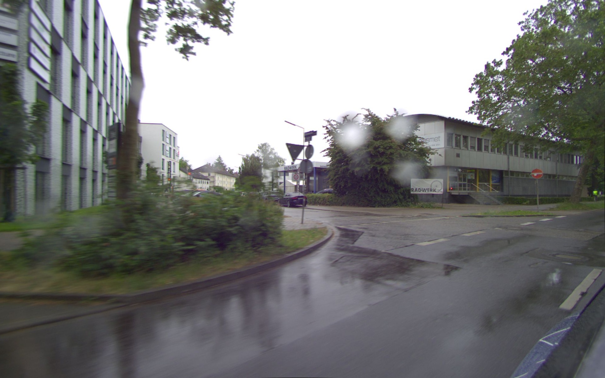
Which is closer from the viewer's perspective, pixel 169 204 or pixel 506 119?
pixel 169 204

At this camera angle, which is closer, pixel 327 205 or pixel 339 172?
pixel 339 172

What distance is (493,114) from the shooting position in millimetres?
29471

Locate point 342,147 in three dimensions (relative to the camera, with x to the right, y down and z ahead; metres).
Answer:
(3.69, -3.08, 26.31)

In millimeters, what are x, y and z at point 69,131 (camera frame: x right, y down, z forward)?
(-15507, -3531, 21146)

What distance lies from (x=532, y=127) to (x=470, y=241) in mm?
21014

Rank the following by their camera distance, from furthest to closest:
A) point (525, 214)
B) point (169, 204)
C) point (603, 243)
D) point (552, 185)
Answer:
point (552, 185) → point (525, 214) → point (603, 243) → point (169, 204)

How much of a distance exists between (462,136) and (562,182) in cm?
2842

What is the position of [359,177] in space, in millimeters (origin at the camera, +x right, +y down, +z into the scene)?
(5149, -614, 26630)

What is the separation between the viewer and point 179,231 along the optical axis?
5.59 metres

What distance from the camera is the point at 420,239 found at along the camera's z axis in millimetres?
8872

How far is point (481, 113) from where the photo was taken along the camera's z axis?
2862cm

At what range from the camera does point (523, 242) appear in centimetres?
856

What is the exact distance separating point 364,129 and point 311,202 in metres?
9.68

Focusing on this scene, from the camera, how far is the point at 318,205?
29.5 metres

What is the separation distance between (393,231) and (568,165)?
184 ft

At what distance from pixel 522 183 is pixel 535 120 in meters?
23.6

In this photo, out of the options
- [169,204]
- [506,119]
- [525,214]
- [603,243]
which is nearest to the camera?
[169,204]

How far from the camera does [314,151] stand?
1296 centimetres

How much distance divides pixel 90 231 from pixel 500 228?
42.1 feet

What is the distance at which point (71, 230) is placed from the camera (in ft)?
20.1

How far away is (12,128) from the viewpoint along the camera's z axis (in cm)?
1109
